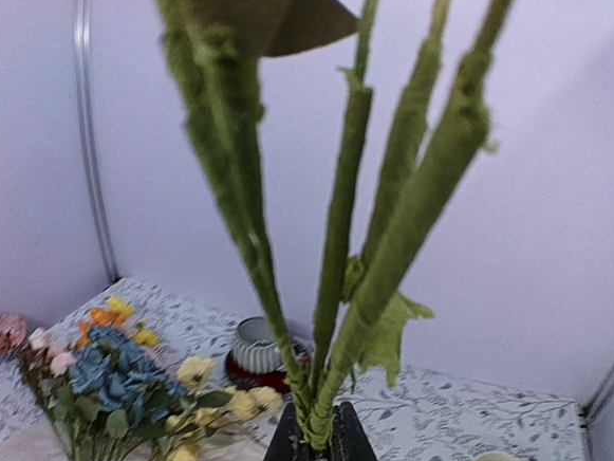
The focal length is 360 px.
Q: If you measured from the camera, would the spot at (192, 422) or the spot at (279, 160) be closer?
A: spot at (192, 422)
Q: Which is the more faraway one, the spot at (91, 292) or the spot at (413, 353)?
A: spot at (91, 292)
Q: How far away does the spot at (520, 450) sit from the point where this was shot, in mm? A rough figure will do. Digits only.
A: 439
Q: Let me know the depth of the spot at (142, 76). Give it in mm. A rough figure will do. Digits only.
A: 635
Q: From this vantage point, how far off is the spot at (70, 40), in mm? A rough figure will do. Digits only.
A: 624
